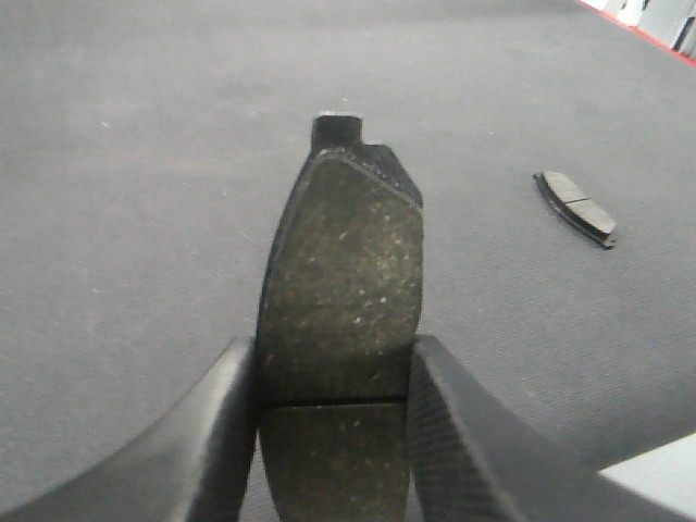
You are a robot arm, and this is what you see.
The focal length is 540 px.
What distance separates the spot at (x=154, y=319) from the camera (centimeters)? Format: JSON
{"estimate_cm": 39.5}

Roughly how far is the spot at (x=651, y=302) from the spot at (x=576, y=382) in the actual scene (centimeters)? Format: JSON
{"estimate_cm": 12.5}

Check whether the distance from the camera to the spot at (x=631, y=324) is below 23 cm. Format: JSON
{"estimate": false}

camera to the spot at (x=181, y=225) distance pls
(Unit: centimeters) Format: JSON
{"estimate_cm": 47.0}

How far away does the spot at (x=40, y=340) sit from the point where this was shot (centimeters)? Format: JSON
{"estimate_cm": 37.2}

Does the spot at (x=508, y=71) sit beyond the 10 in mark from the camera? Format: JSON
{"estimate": true}

